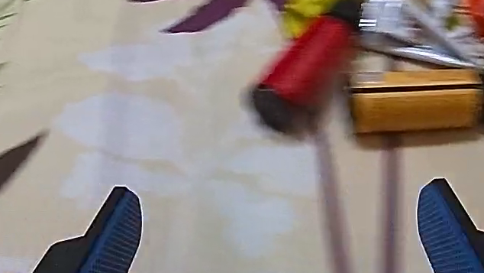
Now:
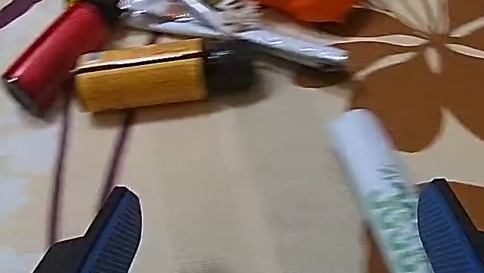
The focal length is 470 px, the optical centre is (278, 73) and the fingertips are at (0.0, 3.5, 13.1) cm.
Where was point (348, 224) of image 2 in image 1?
out of view
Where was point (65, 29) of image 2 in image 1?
[318, 44]
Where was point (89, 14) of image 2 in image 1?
[340, 30]
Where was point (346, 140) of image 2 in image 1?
out of view
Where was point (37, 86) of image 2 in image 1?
[302, 102]
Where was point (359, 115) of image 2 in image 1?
out of view
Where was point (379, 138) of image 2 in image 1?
out of view
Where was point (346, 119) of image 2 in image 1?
out of view
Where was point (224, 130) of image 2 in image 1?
out of view
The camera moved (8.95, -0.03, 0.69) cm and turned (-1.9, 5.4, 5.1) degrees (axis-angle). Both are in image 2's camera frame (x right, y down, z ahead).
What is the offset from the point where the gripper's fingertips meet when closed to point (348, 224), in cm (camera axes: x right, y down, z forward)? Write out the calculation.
In image 1: out of view, so can't triangulate
Estimated depth ≈ 14.2 cm
Right of the camera ≈ 2.2 cm
Down from the camera ≈ 4.8 cm
Offset = (right, down, depth) − fingertips = (2.2, 4.8, 14.2) − (0.0, 3.5, 13.1) = (2.2, 1.3, 1.1) cm
Is that point where the fingertips would close? maybe
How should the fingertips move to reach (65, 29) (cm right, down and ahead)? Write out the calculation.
In image 1: (318, 44)
Lens distortion: too large to triangulate
Estimated depth ≈ 18.7 cm
Right of the camera ≈ -9.2 cm
Down from the camera ≈ -1.9 cm
Offset = (right, down, depth) − fingertips = (-9.2, -1.9, 18.7) − (0.0, 3.5, 13.1) = (-9.2, -5.4, 5.6) cm
Is that point where the fingertips would close? no
